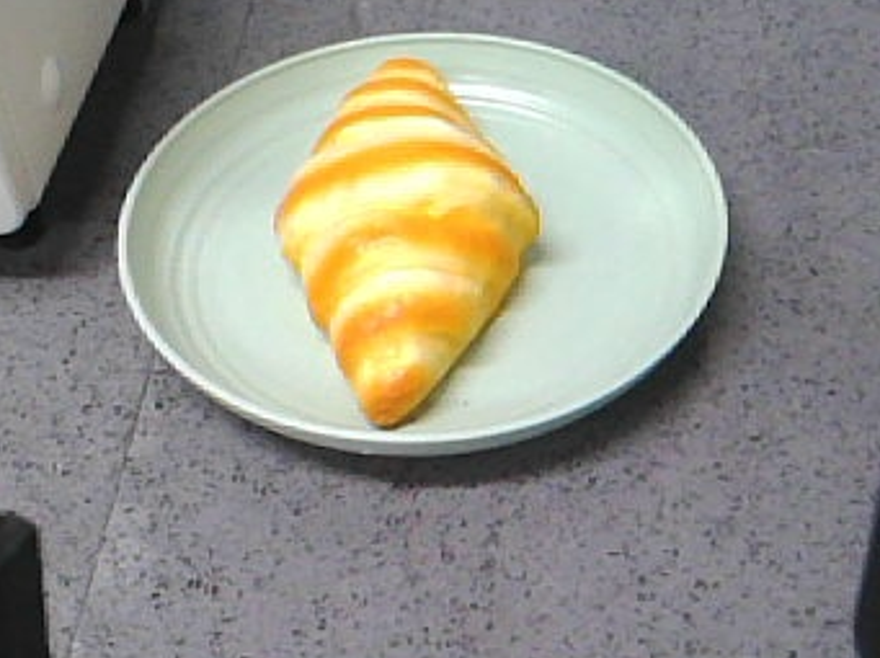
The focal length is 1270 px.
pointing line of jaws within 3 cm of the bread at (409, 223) No
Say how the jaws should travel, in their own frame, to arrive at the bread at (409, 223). Left by 0.8 cm, down by 5.7 cm, forward by 26.3 cm
